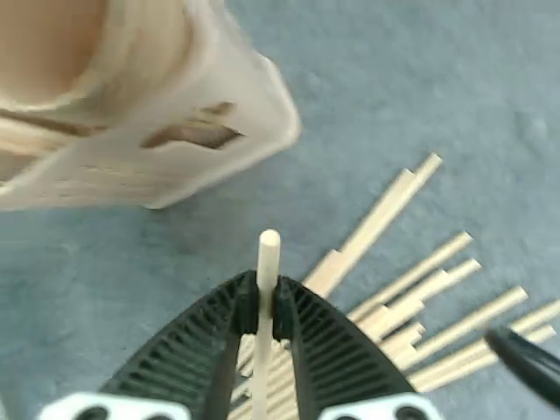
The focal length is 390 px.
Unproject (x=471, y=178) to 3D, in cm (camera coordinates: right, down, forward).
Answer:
(12.2, -2.1, 26.6)

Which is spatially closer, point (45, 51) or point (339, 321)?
point (339, 321)

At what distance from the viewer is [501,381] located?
10.39 inches

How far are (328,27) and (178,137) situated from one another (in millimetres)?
156

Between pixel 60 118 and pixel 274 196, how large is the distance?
6.95 inches

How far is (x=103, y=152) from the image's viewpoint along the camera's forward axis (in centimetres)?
16.4

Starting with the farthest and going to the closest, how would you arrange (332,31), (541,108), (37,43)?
(332,31)
(541,108)
(37,43)

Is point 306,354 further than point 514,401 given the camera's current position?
No

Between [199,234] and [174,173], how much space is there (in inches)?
2.94

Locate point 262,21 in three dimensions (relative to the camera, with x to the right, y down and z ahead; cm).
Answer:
(-2.0, -14.0, 29.4)

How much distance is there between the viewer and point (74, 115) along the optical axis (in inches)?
5.05

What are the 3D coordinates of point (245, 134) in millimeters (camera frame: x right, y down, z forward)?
(-26, -45, 231)

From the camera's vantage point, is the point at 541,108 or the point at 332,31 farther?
the point at 332,31

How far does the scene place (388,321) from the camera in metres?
0.273

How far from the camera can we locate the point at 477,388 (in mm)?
267

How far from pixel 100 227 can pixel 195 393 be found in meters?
0.285

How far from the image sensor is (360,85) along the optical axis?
28.1 cm

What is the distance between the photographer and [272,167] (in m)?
0.296

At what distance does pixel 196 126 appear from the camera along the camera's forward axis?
0.636ft

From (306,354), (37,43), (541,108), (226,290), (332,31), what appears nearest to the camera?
(306,354)

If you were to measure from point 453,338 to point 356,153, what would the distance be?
5.62 inches

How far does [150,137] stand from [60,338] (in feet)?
0.838

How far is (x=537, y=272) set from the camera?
25.9cm
